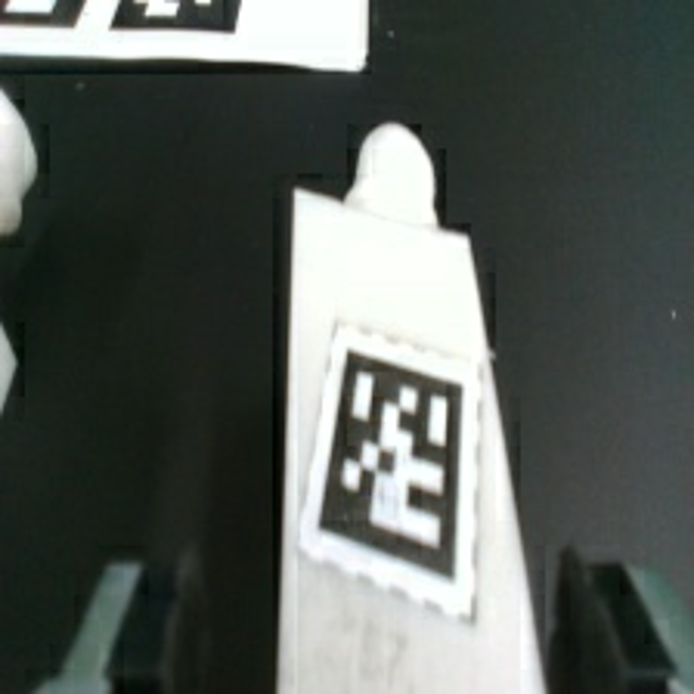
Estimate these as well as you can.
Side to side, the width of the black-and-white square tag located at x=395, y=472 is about 2.4 cm.
